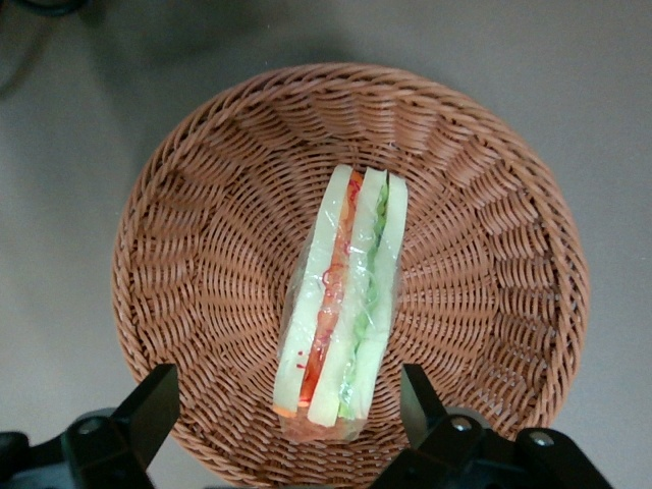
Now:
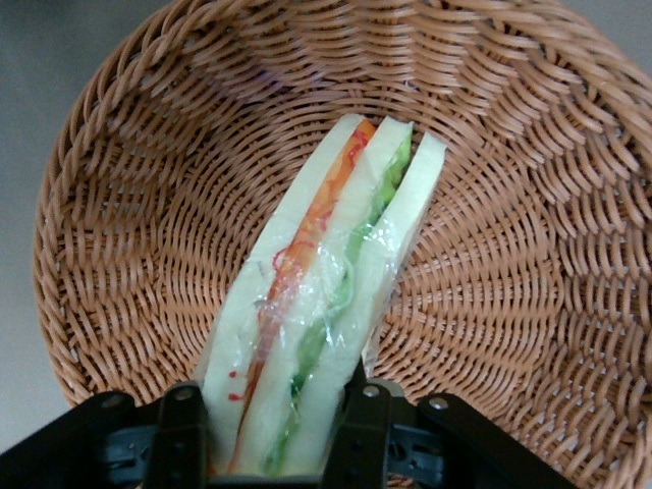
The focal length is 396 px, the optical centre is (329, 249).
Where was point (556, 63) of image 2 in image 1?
[485, 145]
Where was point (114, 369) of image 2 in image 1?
[162, 342]
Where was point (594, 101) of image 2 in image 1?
[509, 171]
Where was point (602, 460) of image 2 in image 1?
[516, 419]
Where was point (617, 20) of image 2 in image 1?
[538, 110]
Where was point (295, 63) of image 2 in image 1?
[312, 127]
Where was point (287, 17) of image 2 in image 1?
[309, 101]
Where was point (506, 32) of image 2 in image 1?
[453, 123]
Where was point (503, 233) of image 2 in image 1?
[455, 254]
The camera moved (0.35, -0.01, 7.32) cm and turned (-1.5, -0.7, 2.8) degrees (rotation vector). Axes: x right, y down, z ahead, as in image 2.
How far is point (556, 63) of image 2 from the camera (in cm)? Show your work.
In image 1: (485, 145)
Lens distortion: small
Without the rotation = (485, 145) rotated by (1.5, 0.7, -2.8) degrees = (486, 126)
Shift in x = 486 - 556 = -70 px
Pixels from centre = 486 - 329 = 157 px
Depth = (focal length · move right - pixels from centre · move ahead) / shift = (396 · 0.35 - 157 · 7.32) / (-70) = (138.6 - 1149.24) / (-70) = -1010.64 / (-70) = 14.4 cm
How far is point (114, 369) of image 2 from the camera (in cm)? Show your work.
In image 1: (162, 342)
Lens distortion: small
Without the rotation = (162, 342) rotated by (1.5, 0.7, -2.8) degrees = (173, 339)
Shift in x = 173 - 114 = 59 px
Pixels from centre = 173 - 329 = -156 px
Depth = (focal length · move right - pixels from centre · move ahead) / shift = (396 · 0.35 - (-156) · 7.32) / 59 = (138.6 - (-1141.92)) / 59 = 1280.52 / 59 = 21.7 cm
